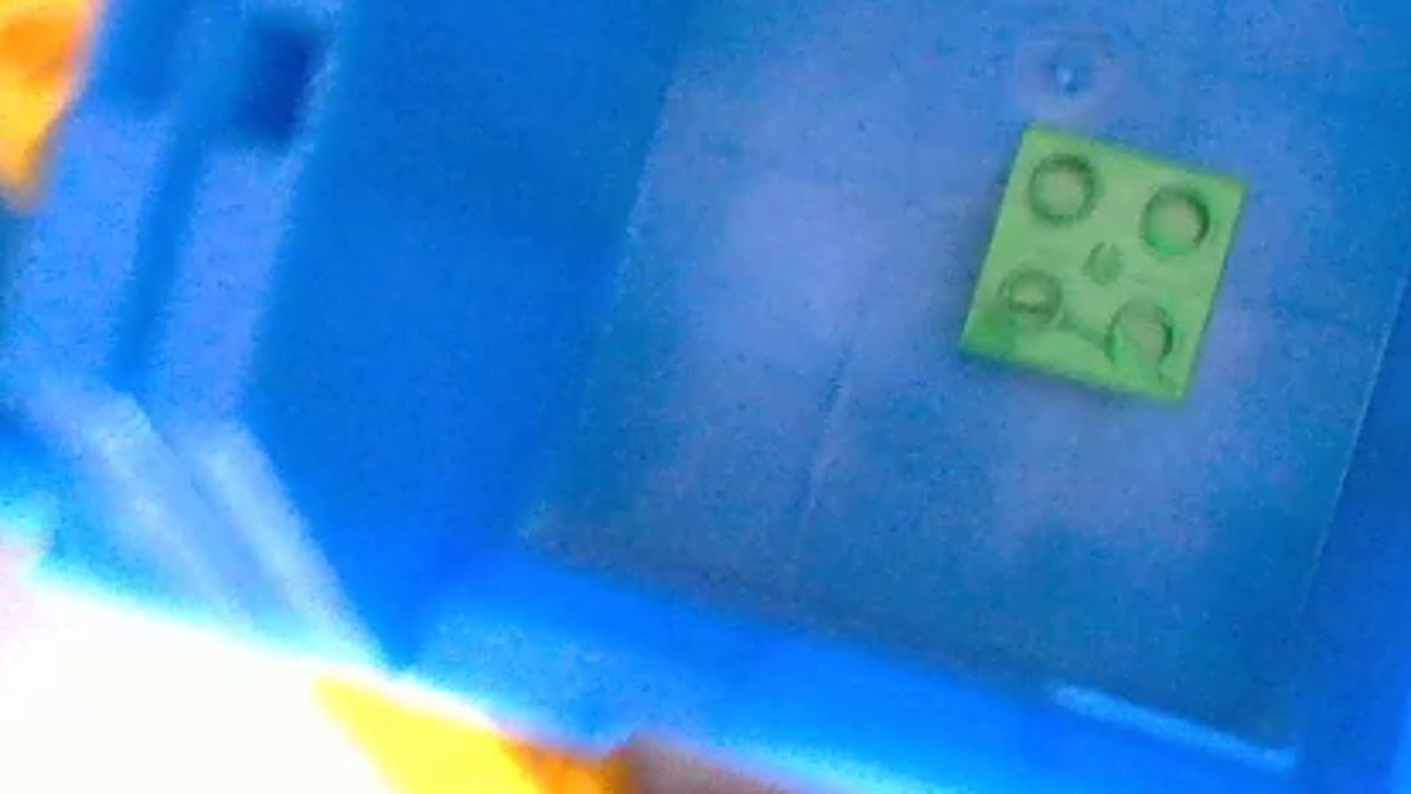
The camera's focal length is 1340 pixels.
estimated width of the small green plastic brick at [1109, 236]:
36 mm
sensor-to-small green plastic brick at [1109, 236] distance:
212 mm
